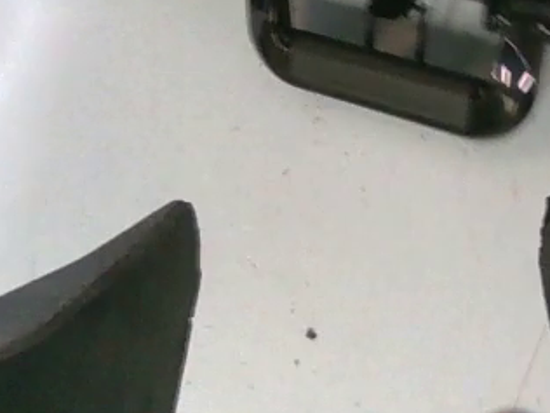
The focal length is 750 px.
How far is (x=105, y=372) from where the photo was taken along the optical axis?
4.09 inches

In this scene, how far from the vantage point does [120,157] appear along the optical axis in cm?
40.4

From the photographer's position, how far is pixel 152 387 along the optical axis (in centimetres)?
12.4

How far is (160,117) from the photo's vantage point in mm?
395

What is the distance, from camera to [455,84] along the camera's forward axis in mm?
301

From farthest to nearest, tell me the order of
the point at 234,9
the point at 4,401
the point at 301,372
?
the point at 234,9 > the point at 301,372 > the point at 4,401

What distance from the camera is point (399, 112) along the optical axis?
320 mm

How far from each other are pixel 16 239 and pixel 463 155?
249 mm

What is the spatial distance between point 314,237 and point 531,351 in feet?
0.36

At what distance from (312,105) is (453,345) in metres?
0.13

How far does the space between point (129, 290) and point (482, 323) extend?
23.1 cm

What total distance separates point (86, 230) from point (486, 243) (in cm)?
21.0

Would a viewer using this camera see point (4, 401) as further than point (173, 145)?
No

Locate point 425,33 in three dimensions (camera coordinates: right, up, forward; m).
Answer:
(0.069, 0.078, 0.330)

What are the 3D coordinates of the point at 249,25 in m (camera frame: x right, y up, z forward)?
(-0.011, 0.085, 0.348)

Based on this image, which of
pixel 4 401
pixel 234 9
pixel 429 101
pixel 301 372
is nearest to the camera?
pixel 4 401

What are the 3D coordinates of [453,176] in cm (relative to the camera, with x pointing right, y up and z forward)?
(7.9, 1.3, 32.3)

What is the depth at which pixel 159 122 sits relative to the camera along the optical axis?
395 millimetres

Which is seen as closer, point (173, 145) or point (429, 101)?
point (429, 101)

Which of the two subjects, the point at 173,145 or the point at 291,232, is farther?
the point at 173,145

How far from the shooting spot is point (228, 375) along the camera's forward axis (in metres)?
0.36

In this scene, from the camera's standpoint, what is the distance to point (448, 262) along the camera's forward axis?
1.053 ft

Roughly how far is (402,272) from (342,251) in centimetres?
3.0
